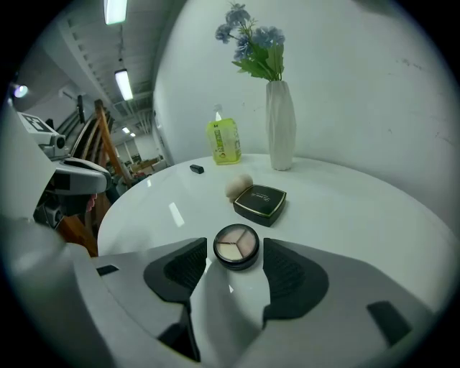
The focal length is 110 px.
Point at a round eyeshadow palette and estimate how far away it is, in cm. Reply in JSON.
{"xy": [235, 246], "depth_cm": 10.9}
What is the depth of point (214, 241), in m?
0.118
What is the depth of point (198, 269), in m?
0.078
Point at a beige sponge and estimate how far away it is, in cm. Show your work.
Location: (238, 185)
Edge pixels: (226, 196), (249, 175)
Apparent span = √((249 - 226)² + (196 - 175)²) = 31 px
Physical span ≈ 5.7 cm
Distance from the camera = focal length · physical span / apparent span = 110 · 5.7 / 31 = 20.2 cm
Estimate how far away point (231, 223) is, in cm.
15.8
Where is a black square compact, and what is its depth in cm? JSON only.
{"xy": [259, 203], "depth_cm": 15.5}
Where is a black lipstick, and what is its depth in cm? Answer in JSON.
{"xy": [197, 169], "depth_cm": 36.0}
